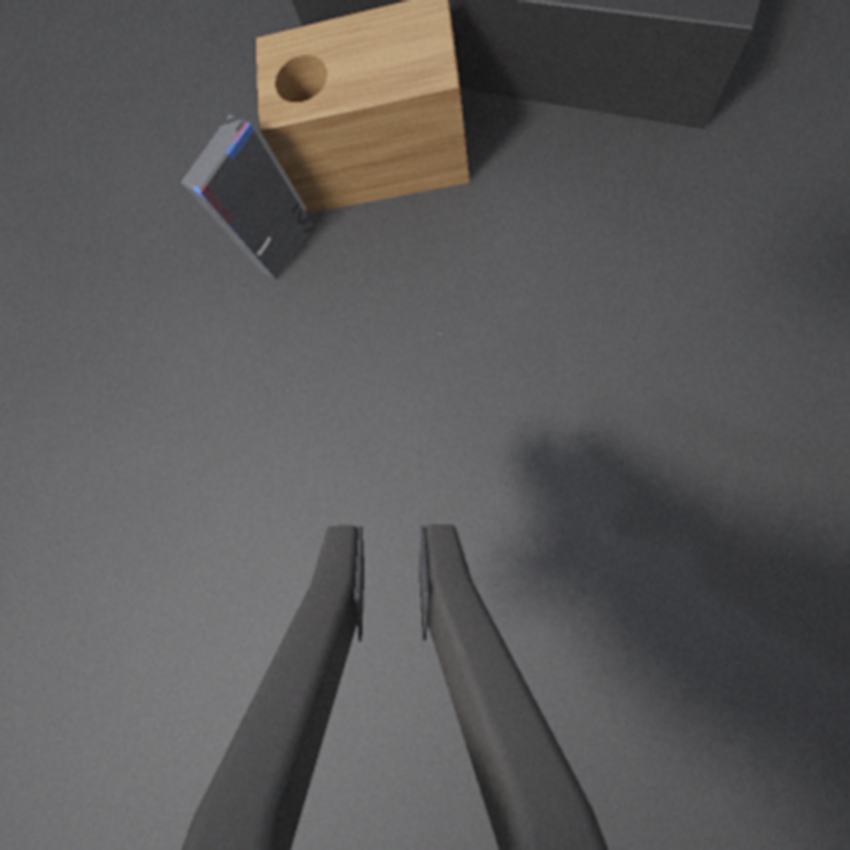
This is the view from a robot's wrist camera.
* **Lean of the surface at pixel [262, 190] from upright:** 0°
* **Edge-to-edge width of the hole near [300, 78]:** 2.1 centimetres
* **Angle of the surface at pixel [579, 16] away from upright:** 1°
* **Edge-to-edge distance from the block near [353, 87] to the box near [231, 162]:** 0.5 centimetres
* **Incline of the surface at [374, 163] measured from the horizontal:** 90°
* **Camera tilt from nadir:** 14°
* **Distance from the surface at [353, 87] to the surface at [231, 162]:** 5.3 centimetres
